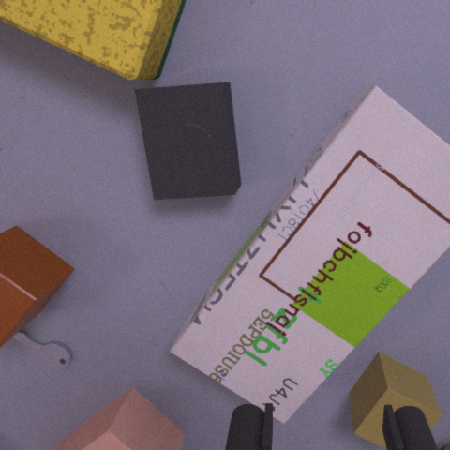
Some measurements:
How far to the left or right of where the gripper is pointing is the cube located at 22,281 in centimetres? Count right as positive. -14.9
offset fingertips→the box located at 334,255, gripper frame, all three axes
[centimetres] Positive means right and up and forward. (+1.0, +0.8, +10.2)
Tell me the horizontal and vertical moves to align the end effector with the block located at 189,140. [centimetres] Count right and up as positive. (-6.0, +6.3)
